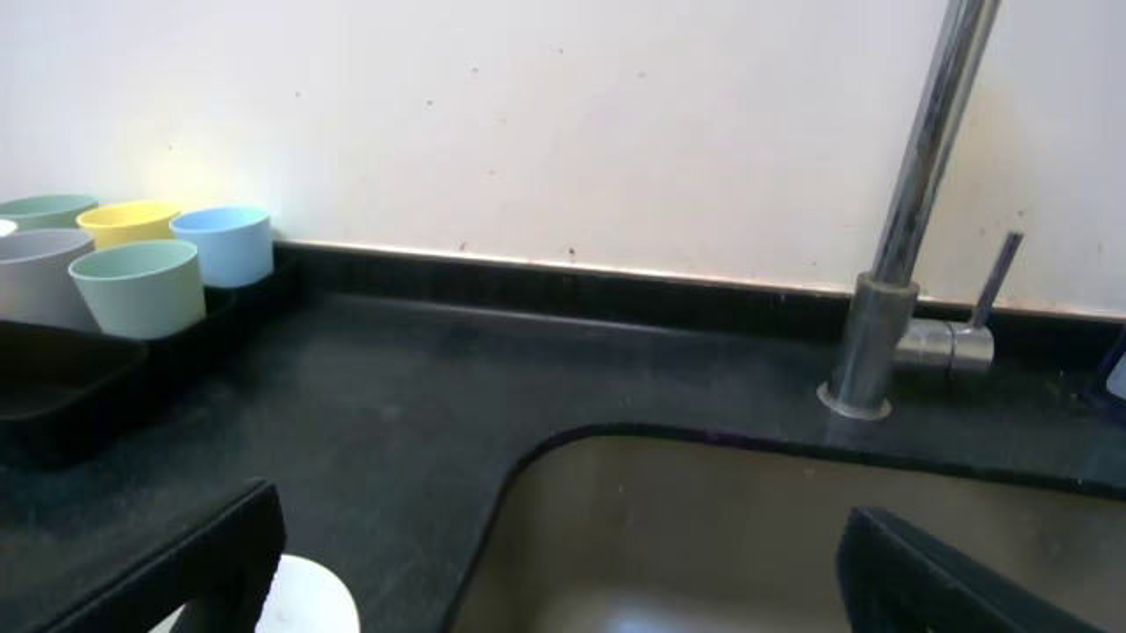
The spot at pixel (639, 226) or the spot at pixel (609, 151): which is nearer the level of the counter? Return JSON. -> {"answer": "spot at pixel (639, 226)"}
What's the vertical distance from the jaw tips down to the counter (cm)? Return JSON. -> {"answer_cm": 17.1}
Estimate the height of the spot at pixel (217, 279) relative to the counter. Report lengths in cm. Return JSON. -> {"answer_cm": 5.0}
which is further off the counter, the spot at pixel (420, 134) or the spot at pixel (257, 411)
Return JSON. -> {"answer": "spot at pixel (420, 134)"}
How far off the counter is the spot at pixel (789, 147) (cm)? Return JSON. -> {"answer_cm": 16.4}
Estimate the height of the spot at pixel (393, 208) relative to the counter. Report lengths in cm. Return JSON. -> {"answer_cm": 9.3}
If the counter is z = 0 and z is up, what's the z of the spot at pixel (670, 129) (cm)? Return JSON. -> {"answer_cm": 17.3}
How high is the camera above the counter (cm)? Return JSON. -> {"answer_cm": 24.3}
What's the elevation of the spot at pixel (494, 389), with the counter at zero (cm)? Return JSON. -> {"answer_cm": 0.0}
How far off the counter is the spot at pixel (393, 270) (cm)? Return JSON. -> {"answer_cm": 3.6}
